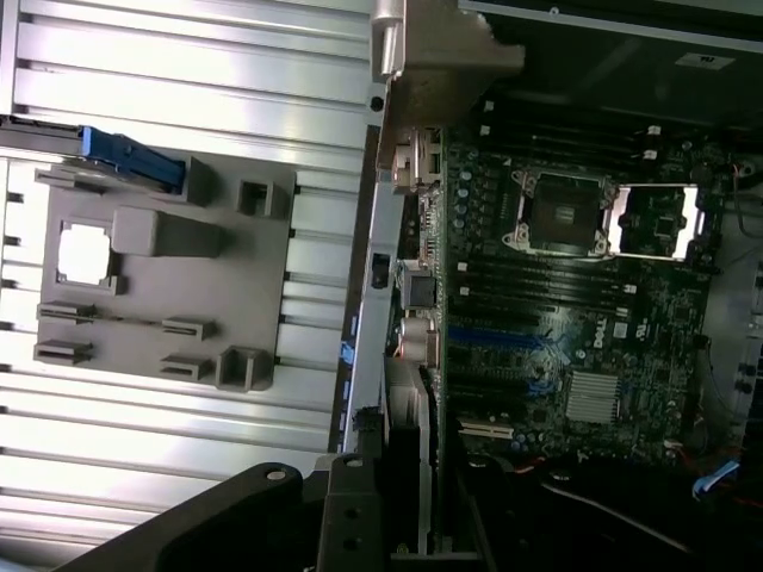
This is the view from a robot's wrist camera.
| the motherboard z distance from camera | 41.8cm |
| the finned heatsink width (real) | 4.4cm |
| the finned heatsink @ (593, 395) → the CPU socket @ (562, 215) length | 16.3cm |
| range to the finned heatsink | 41.8cm |
| farther object (the gpu | the grey holder) | The grey holder |
